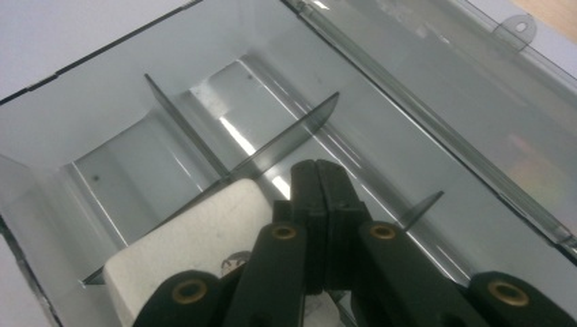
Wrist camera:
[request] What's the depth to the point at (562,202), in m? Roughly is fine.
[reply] Its depth is about 0.15m.
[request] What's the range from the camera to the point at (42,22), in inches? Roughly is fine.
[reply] It's 7in away.
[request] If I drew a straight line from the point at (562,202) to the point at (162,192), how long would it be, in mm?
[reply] I get 195mm.
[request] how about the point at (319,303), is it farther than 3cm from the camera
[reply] Yes
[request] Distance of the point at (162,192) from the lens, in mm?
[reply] About 134mm.
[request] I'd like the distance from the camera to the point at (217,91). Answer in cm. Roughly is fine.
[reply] That's 15cm.
